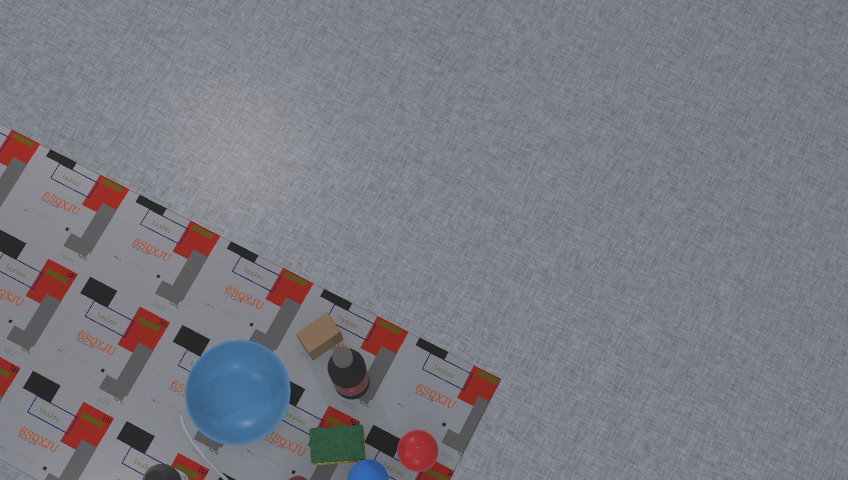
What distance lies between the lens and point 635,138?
3303mm

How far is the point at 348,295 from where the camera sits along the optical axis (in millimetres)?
3199

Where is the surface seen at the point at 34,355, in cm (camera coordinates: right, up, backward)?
(-65.9, -19.5, -220.3)

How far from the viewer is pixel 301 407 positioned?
2175 millimetres

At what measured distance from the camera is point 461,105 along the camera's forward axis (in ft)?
10.929

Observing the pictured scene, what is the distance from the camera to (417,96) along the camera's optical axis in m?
3.339

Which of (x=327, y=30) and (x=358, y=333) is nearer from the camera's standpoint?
(x=358, y=333)

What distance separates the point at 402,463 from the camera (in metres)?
2.109

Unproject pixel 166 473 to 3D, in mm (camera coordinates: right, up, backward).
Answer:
(-399, -362, -2020)

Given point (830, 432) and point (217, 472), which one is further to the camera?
point (830, 432)

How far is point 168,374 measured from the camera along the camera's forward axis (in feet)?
7.192

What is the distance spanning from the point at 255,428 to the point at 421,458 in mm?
283

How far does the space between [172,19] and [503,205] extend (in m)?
0.997

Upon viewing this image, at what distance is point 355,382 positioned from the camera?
2.043m

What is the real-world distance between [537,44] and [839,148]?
0.809m

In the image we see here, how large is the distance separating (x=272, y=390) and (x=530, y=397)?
3.570 ft

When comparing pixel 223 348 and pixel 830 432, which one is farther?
pixel 830 432
